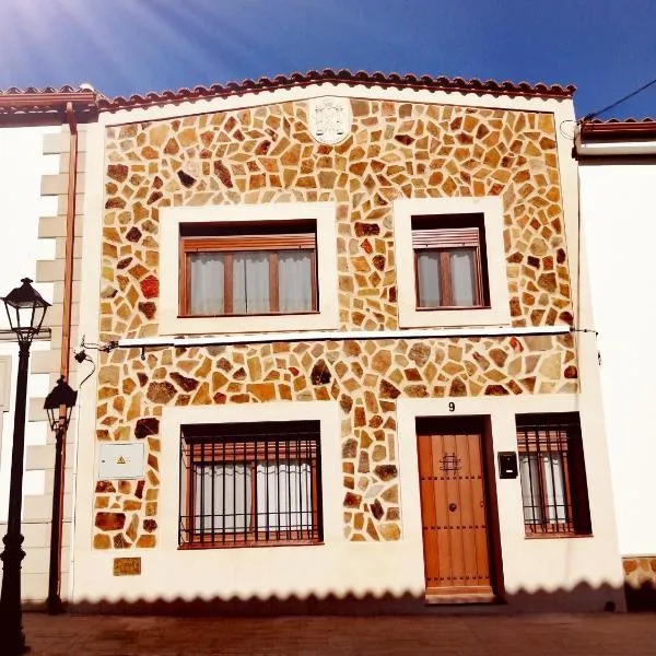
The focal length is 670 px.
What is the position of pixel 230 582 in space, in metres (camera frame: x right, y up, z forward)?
(-1.11, -2.88, 7.57)

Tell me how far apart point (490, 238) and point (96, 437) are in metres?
5.39

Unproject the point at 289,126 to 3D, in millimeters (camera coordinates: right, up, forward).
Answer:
(-505, 2624, 8703)

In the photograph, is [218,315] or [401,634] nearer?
[401,634]

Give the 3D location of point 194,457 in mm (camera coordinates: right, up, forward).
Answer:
(-1619, -1566, 8086)

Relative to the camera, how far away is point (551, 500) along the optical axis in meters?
8.05

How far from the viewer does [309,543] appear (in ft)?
25.3

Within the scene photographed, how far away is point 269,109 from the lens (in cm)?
875

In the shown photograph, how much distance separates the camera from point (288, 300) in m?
8.52

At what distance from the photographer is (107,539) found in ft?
25.2

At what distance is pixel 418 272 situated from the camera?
8562mm

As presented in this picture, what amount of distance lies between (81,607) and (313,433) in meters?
3.25

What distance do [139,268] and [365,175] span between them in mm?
3096

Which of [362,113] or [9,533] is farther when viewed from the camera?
[362,113]

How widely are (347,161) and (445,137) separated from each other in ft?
4.35

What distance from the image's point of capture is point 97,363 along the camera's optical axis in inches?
320

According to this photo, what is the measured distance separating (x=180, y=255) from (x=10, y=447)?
3.07 metres

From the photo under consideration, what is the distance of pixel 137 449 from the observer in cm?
791

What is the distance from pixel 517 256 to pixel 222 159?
13.0ft

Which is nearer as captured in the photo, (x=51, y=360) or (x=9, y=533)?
(x=9, y=533)

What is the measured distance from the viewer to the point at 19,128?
28.9 ft
